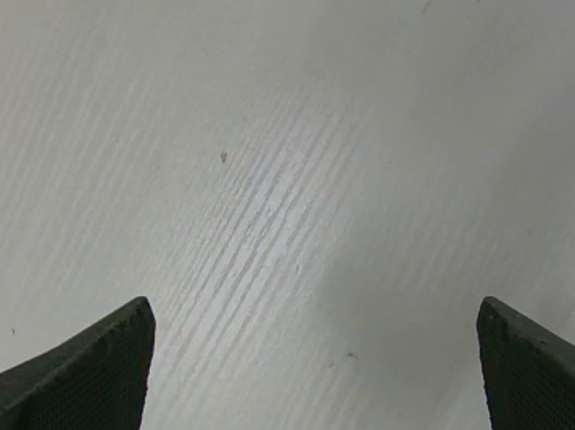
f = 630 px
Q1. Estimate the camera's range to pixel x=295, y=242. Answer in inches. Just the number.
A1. 8.7

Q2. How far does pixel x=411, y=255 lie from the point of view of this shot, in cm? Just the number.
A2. 20.9

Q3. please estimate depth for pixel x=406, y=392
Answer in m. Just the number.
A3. 0.209

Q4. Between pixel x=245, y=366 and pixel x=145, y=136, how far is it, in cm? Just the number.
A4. 9.2

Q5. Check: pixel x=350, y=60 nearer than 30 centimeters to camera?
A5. Yes.

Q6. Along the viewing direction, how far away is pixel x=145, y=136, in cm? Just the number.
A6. 23.7

